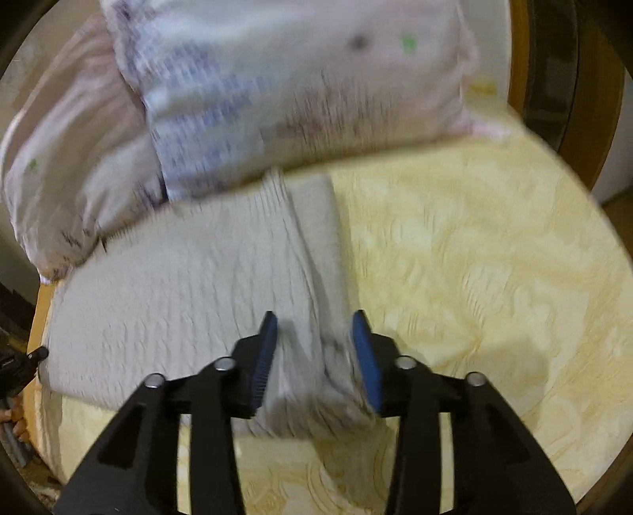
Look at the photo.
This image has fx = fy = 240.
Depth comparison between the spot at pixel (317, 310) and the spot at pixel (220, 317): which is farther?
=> The spot at pixel (220, 317).
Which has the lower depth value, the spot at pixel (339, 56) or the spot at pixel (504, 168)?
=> The spot at pixel (339, 56).
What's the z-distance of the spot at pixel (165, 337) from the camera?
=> About 16.9cm.
